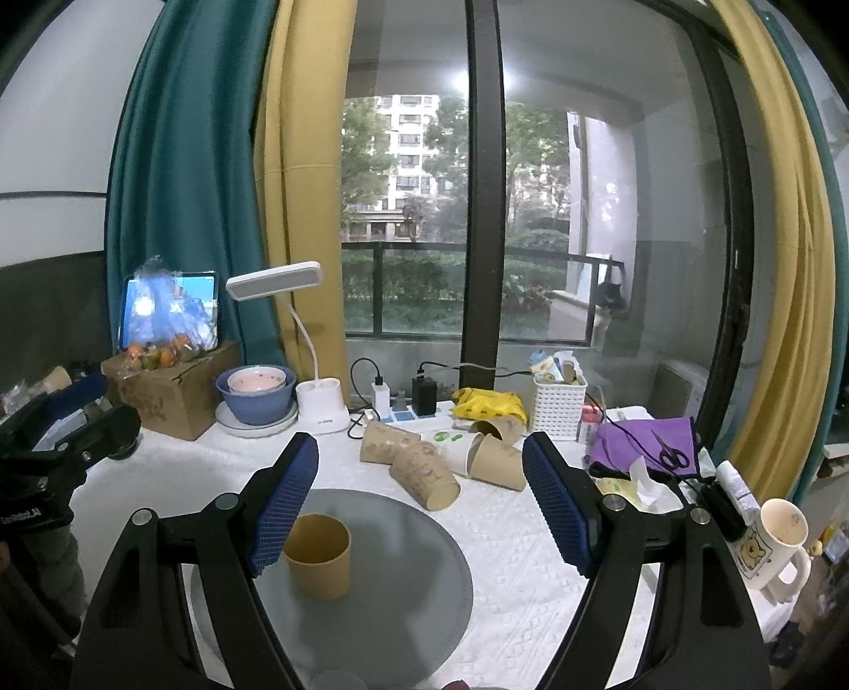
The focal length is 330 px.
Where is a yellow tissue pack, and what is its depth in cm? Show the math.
Location: (476, 403)
Endpoints: (455, 402), (523, 407)
Span in the image = √((523 − 455)² + (407 − 402)²) = 68 px
True span ≈ 13.0 cm
Distance from the camera = focal length × true span ÷ span in the image = 330 × 13.0 ÷ 68 = 63.1 cm
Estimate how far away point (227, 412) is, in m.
0.583
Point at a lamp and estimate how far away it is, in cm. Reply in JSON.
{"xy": [322, 413], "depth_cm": 62.5}
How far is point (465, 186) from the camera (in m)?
0.668
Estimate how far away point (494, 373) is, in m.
0.718
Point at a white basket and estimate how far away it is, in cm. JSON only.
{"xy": [558, 403], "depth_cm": 55.4}
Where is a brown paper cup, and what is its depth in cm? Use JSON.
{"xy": [317, 549], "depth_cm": 29.0}
